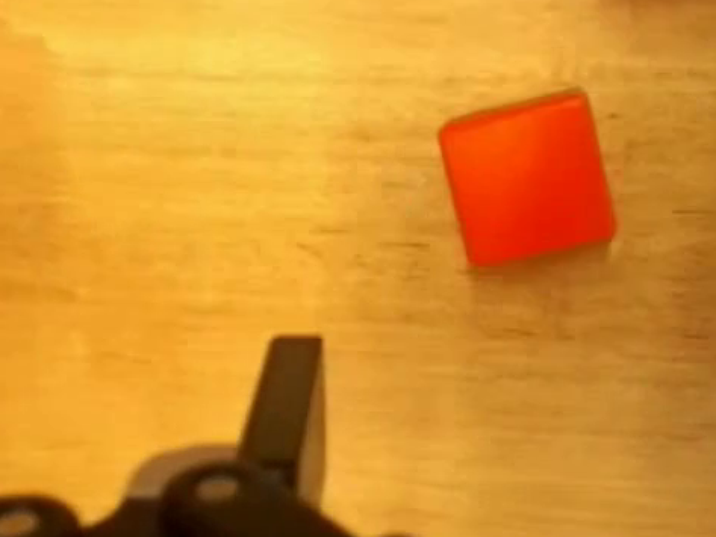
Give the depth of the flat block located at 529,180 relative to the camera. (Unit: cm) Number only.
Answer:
27.1
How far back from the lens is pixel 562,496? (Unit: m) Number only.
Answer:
0.313
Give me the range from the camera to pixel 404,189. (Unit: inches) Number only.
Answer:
12.0
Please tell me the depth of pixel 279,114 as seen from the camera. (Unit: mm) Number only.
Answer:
307
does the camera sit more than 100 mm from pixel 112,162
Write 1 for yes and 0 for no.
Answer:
1
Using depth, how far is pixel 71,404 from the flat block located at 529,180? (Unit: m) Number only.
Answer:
0.156
